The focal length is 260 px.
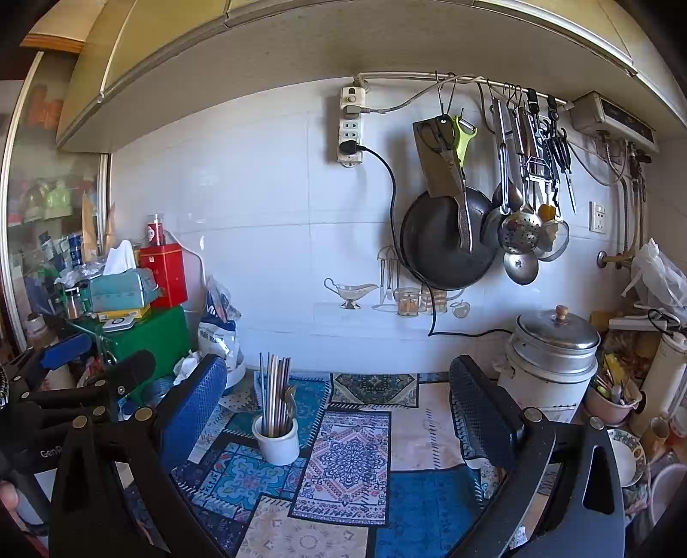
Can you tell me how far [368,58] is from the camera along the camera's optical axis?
418mm

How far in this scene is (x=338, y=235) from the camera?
633 millimetres

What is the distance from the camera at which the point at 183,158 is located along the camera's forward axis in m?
0.657

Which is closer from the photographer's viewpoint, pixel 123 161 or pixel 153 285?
pixel 153 285

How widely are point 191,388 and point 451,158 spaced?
0.548 meters

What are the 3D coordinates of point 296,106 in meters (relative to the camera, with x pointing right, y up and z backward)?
(-0.101, 0.455, -0.564)

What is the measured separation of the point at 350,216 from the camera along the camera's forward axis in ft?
2.023

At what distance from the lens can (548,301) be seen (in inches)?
22.02

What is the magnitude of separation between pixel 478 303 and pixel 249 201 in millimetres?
651

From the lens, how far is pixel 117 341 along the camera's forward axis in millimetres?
473

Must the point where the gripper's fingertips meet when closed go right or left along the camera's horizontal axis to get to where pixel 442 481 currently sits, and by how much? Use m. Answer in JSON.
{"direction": "right", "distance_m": 0.210}

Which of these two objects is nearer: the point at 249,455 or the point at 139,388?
the point at 249,455

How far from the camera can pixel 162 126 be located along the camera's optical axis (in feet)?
2.089

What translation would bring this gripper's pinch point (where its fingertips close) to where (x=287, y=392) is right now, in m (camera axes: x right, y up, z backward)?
(-0.103, -0.193, -0.389)

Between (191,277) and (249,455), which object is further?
(191,277)

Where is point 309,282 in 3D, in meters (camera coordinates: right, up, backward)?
(-0.066, 0.003, -0.677)

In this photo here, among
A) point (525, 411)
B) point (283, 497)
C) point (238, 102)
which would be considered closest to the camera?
point (525, 411)

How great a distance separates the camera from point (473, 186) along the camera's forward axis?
0.533 meters

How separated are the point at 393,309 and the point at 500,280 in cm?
28.9

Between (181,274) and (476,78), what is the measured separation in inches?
37.97

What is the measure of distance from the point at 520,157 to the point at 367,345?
59.5 cm

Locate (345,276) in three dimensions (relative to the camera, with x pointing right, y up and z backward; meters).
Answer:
(0.025, 0.019, -0.655)

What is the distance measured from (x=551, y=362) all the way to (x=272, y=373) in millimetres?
584

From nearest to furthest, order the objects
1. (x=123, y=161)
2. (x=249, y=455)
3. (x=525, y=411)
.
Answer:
(x=525, y=411) → (x=249, y=455) → (x=123, y=161)

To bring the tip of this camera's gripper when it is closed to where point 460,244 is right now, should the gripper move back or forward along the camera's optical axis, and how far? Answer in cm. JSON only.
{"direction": "forward", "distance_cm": 35.2}

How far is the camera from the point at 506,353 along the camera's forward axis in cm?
51.4

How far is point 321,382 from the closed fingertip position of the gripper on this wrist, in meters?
0.644
